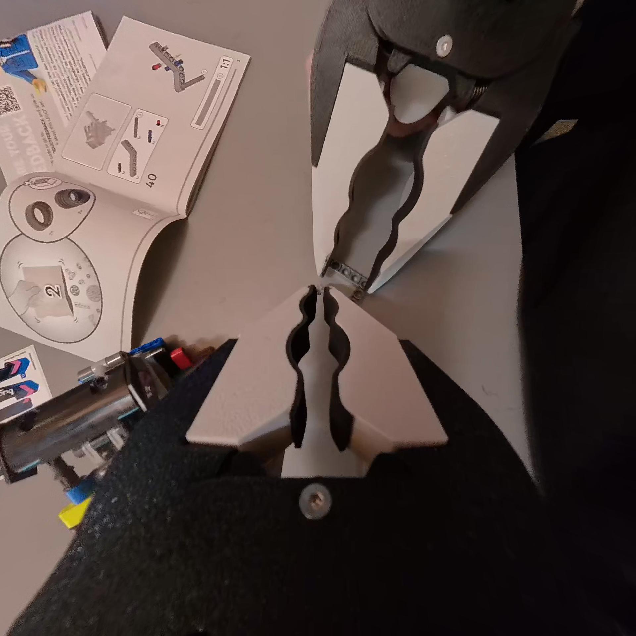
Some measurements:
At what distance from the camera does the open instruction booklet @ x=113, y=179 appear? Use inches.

7.6 in

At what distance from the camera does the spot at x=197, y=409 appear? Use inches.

2.8 in

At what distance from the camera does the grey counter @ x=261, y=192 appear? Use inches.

7.8 in

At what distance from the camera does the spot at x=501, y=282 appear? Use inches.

7.5 in

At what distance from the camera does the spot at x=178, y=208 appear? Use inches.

7.6 in

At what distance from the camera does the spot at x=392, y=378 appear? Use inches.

3.2 in

